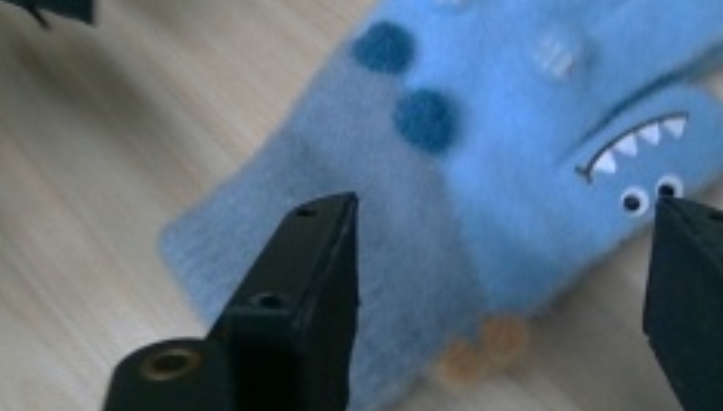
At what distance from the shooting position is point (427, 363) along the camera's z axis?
0.432 feet

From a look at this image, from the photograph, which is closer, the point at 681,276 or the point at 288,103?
the point at 681,276

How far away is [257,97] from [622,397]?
0.117 meters

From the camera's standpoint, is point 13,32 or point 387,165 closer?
point 387,165

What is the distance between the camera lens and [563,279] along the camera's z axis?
130 mm

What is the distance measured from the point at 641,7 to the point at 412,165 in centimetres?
6.1

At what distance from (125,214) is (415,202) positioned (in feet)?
0.289

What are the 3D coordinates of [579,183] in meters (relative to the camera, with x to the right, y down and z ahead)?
(0.044, -0.004, 0.133)

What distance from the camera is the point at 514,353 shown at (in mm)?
128

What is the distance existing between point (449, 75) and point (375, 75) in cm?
1.6

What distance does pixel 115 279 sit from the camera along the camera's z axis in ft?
0.602

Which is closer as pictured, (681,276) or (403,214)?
(681,276)

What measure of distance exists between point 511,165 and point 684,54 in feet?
0.143

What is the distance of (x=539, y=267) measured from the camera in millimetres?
131

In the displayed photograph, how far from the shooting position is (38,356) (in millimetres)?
186

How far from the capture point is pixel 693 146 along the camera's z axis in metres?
0.128

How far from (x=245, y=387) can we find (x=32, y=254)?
148mm

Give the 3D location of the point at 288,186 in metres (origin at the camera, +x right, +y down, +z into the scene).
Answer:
(-0.015, -0.004, 0.150)

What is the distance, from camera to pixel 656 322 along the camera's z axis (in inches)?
3.73

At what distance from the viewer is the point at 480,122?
0.143 meters

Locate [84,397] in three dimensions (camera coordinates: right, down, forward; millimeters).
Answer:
(-68, 48, 176)

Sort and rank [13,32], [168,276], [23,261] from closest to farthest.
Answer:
[168,276] → [23,261] → [13,32]

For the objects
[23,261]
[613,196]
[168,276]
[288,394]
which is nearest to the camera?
[288,394]
